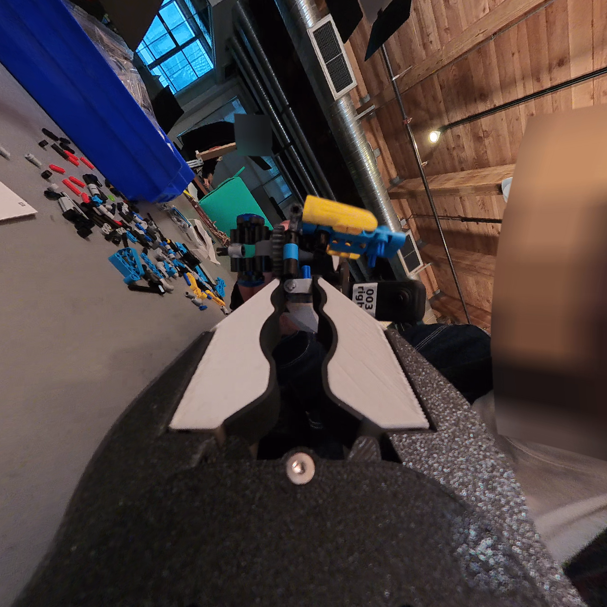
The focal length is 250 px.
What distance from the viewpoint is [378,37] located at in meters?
0.594

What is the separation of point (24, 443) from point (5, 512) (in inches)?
0.96

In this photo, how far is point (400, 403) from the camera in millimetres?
69

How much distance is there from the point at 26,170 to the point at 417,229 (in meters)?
5.166

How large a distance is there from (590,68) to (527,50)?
47.8 centimetres

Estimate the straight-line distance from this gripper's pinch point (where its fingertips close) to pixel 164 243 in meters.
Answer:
0.350

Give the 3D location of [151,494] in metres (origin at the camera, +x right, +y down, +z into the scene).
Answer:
(-0.028, 0.036, 0.047)

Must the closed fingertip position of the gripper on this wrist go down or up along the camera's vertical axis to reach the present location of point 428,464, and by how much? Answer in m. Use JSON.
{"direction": "down", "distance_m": 0.050}

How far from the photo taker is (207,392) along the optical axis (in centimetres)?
7.1

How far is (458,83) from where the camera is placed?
2587mm

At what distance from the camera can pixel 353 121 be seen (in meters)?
3.245

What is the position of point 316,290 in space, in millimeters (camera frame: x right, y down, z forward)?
(6, -6, 124)

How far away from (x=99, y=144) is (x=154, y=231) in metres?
0.127

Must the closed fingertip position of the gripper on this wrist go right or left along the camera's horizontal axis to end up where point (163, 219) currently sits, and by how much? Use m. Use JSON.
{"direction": "left", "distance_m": 0.280}

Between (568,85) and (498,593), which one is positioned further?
(568,85)

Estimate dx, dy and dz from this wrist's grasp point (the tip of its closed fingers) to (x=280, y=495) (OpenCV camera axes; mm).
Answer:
(-4, 50, -105)

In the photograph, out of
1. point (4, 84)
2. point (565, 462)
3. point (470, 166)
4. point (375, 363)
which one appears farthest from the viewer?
point (470, 166)

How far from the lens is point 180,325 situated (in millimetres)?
290

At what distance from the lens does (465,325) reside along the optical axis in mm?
438

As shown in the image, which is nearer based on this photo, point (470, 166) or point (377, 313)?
point (377, 313)

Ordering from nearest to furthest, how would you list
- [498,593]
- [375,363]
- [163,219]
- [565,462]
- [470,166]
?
[498,593] → [375,363] → [565,462] → [163,219] → [470,166]

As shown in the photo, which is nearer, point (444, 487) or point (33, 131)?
point (444, 487)

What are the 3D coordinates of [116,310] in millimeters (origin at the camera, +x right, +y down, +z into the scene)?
(-151, 6, 206)

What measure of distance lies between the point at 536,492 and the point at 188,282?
0.493 m

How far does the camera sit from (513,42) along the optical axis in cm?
205.7

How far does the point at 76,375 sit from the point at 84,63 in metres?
0.406

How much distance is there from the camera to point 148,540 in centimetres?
4.2
